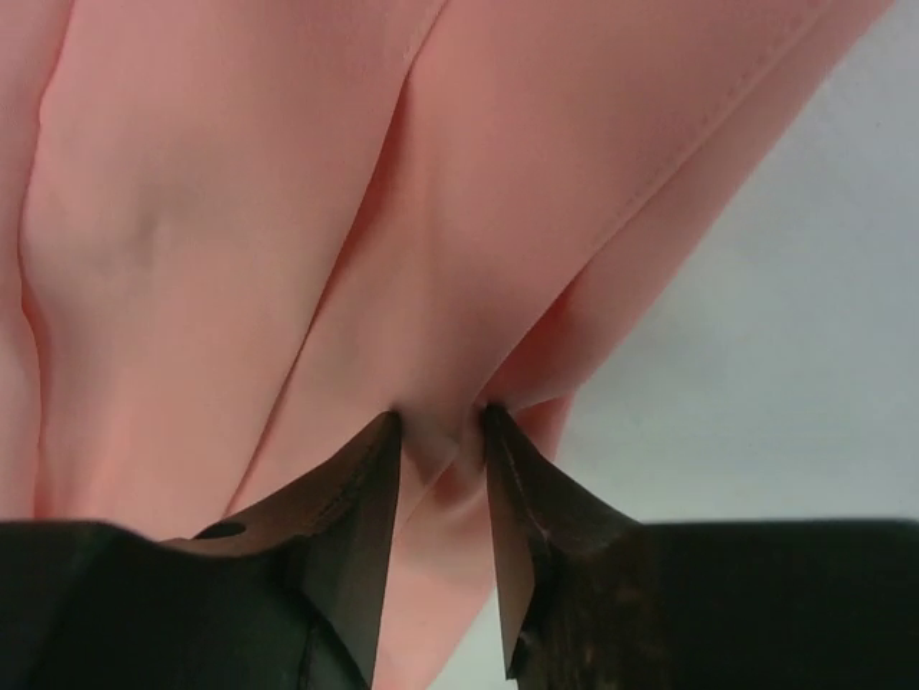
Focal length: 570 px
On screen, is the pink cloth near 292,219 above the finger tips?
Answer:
yes
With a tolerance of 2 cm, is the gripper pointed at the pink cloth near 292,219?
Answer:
no
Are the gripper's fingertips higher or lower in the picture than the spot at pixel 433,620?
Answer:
higher
